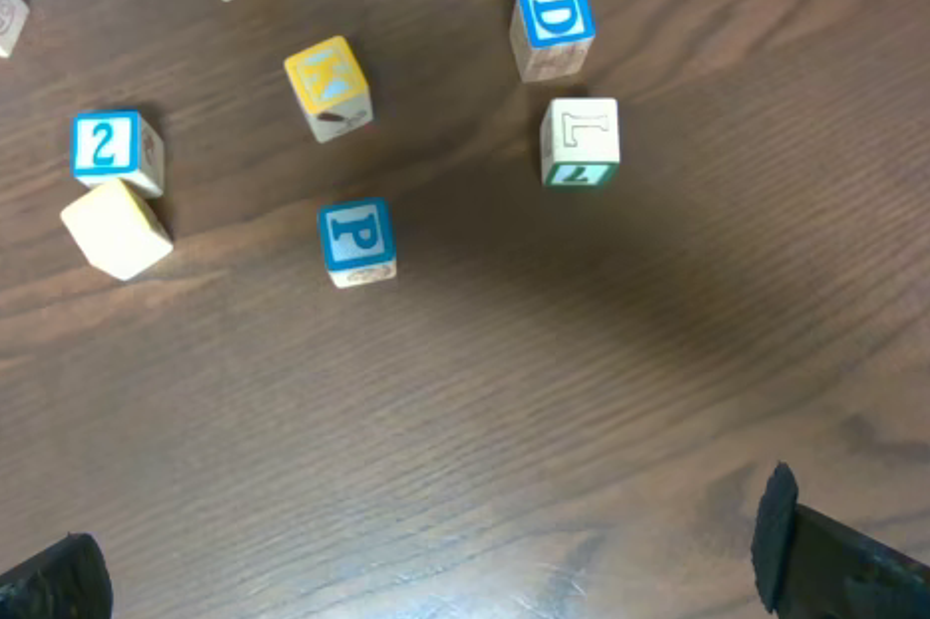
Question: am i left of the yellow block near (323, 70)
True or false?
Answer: false

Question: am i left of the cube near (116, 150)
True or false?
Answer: false

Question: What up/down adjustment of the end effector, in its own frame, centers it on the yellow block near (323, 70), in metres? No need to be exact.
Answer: 0.06 m up

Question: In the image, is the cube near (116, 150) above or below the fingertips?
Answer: above

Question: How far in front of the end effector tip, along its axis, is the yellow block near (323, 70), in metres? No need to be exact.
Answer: approx. 0.24 m

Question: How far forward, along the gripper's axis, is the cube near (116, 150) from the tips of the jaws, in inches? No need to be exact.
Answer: approx. 9 in

